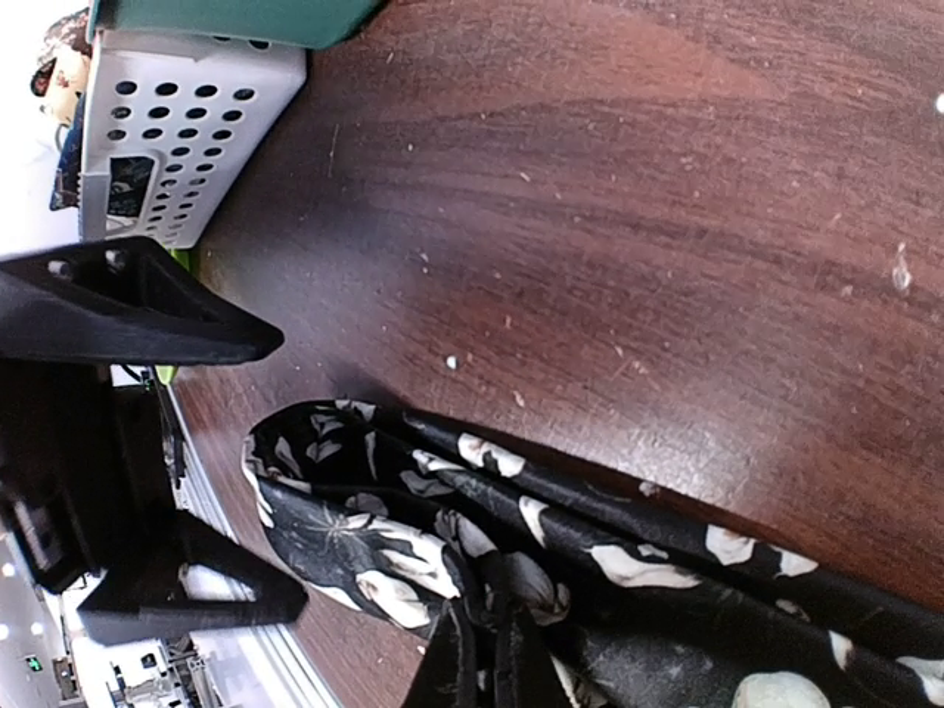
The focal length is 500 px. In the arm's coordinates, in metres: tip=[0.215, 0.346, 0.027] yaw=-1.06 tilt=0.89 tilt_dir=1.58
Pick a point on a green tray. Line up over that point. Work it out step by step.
Green tray: at (303, 22)
Where the gripper would land: (537, 593)
Gap right in the image ≈ -0.059 m
Gap up in the image ≈ 0.154 m
Image right, in the arm's axes = (cos(yaw), sin(yaw)) = (cos(-1.06), sin(-1.06)) = (0.489, -0.872)
Image up, in the arm's axes = (-sin(yaw), cos(yaw)) = (0.872, 0.489)
Move = gap right · image right + gap up · image up = -0.059 · (0.489, -0.872) + 0.154 · (0.872, 0.489) = (0.105, 0.127) m
New position = tip + move = (0.215, 0.346) + (0.105, 0.127) = (0.320, 0.473) m
Distance to move = √(0.105² + 0.127²) = 0.165 m
Lined up before the move (within 0.02 m)? 0.165 ≥ 0.02, so no
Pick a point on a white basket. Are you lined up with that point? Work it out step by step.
White basket: at (208, 96)
Where the gripper would land: (537, 593)
Gap right in the image ≈ -0.113 m
Gap up in the image ≈ 0.150 m
Image right, in the arm's axes = (cos(yaw), sin(yaw)) = (cos(-1.06), sin(-1.06)) = (0.489, -0.872)
Image up, in the arm's axes = (-sin(yaw), cos(yaw)) = (0.872, 0.489)
Move = gap right · image right + gap up · image up = -0.113 · (0.489, -0.872) + 0.150 · (0.872, 0.489) = (0.076, 0.172) m
New position = tip + move = (0.215, 0.346) + (0.076, 0.172) = (0.291, 0.518) m
Distance to move = √(0.076² + 0.172²) = 0.188 m
Lined up (within 0.02 m)? 0.188 ≥ 0.02, so no
